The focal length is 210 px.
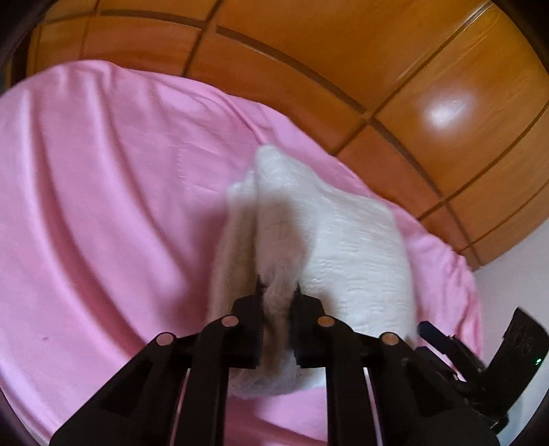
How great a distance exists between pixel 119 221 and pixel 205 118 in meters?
0.20

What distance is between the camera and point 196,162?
22.3cm

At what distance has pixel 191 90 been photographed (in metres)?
0.29

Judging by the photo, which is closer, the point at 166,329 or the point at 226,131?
the point at 166,329

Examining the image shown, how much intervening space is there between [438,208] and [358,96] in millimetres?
443

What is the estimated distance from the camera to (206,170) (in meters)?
0.23

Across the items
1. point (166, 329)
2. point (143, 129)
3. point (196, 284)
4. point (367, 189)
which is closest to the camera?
point (166, 329)

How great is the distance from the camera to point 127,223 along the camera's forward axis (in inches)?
5.94

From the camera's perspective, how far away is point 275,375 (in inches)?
3.65

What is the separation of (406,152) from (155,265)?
1.709 feet

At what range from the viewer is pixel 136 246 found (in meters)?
0.15

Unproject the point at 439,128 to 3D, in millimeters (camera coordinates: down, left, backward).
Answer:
(-231, -372, -333)

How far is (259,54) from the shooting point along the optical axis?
28.3 cm

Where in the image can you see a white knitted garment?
(353,247)

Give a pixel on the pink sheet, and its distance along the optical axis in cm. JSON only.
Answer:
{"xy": [103, 206], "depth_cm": 14.2}

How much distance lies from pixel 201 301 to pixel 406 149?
1.644 ft

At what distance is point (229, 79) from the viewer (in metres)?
0.32

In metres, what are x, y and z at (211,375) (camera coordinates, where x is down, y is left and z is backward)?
(0.043, 0.019, -0.051)

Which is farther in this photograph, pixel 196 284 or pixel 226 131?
pixel 226 131
